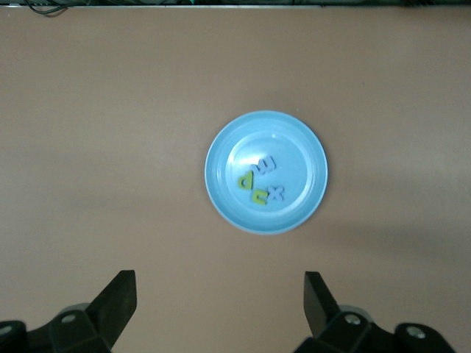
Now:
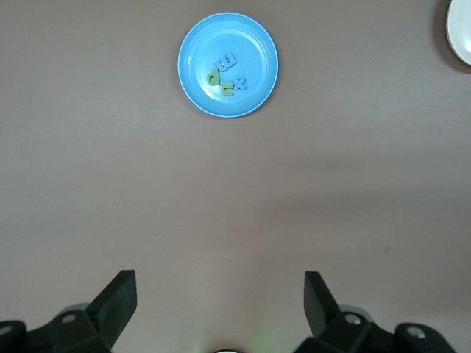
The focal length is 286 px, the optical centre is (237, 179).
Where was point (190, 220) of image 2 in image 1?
[195, 339]
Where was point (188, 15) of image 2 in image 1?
[226, 107]
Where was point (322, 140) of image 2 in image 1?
[375, 276]
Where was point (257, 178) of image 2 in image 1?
[283, 307]
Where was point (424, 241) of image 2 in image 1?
out of view
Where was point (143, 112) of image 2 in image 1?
[162, 206]
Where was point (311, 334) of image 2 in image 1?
on the gripper
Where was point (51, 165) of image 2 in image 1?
[59, 245]
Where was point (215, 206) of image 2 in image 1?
[227, 329]
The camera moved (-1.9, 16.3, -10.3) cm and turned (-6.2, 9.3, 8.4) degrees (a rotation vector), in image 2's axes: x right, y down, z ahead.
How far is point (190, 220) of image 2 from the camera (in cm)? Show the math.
In image 1: (195, 339)
Lens distortion: small
With the camera's turn undone = (195, 339) rotated by (6.2, -9.3, -8.4) degrees = (171, 312)
Disparity in y = 312 - 220 = 92 px
Pixels from centre = 312 - 179 = 133 px
Depth = (focal length · move down - pixels from centre · move ahead) / disparity = (286 · 16.3 - 133 · (-10.3)) / 92 = (4661.8 - (-1369.9)) / 92 = 6031.7 / 92 = 65.6 cm
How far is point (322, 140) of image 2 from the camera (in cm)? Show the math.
In image 1: (375, 276)
Lens distortion: small
With the camera's turn undone = (375, 276) rotated by (6.2, -9.3, -8.4) degrees = (328, 222)
Disparity in y = 222 - 140 = 82 px
Pixels from centre = 222 - 179 = 43 px
Depth = (focal length · move down - pixels from centre · move ahead) / disparity = (286 · 16.3 - 43 · (-10.3)) / 82 = (4661.8 - (-442.9)) / 82 = 5104.7 / 82 = 62.3 cm
